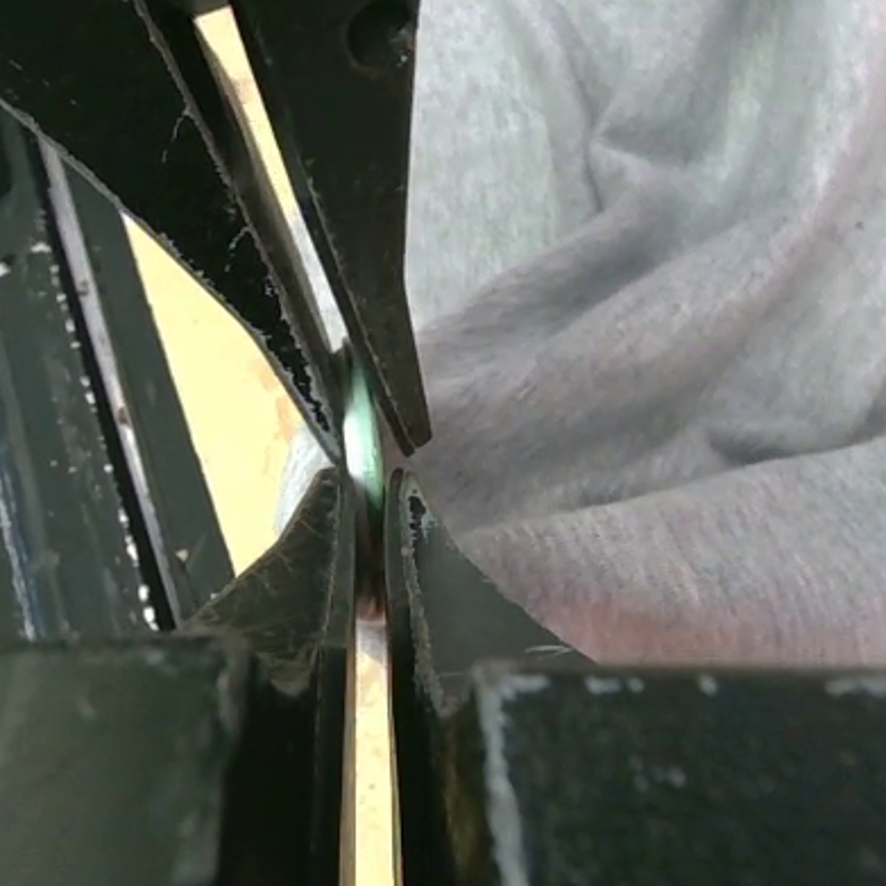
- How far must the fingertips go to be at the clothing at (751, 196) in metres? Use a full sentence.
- The straight-line distance between the gripper tips and the clothing at (751, 196) is 0.146 m.
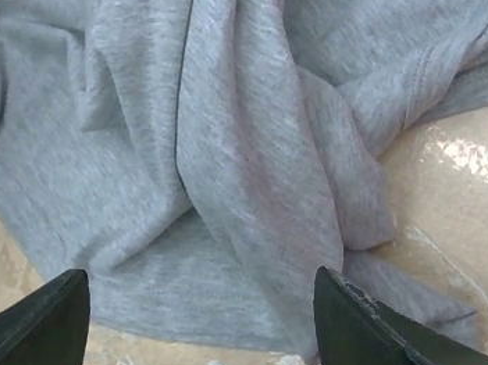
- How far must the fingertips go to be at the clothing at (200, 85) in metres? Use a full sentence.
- The straight-line distance between the gripper tips and the clothing at (200, 85) is 0.080 m.
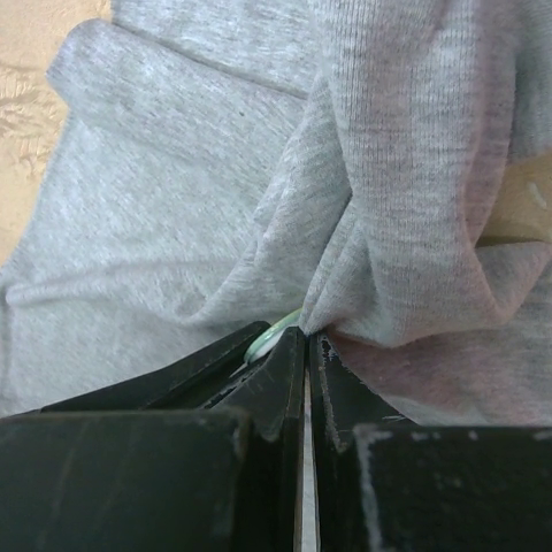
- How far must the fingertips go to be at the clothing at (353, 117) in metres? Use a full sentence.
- The straight-line distance between the gripper tips and the clothing at (353, 117) is 0.075 m.
